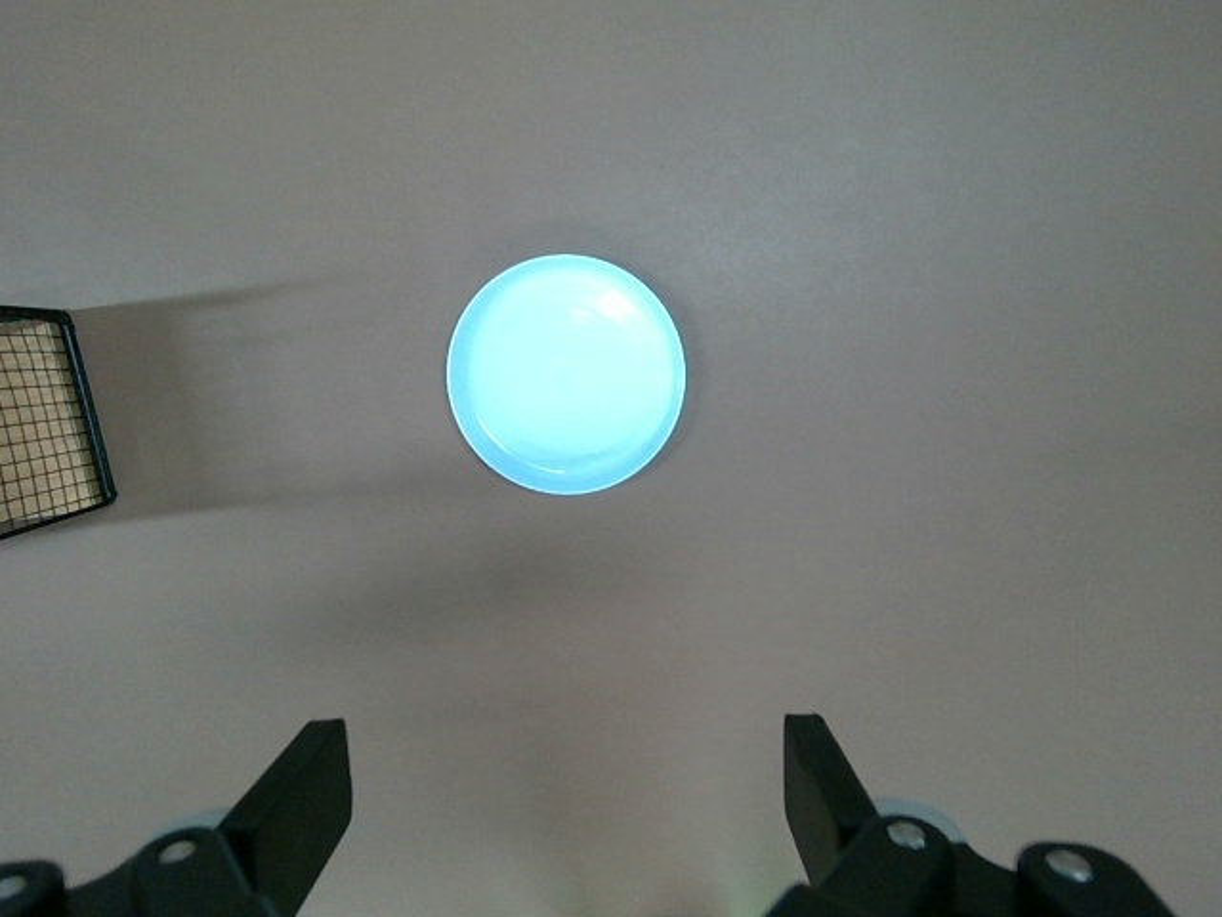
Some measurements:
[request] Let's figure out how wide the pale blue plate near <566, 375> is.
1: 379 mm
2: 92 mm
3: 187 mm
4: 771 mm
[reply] 3
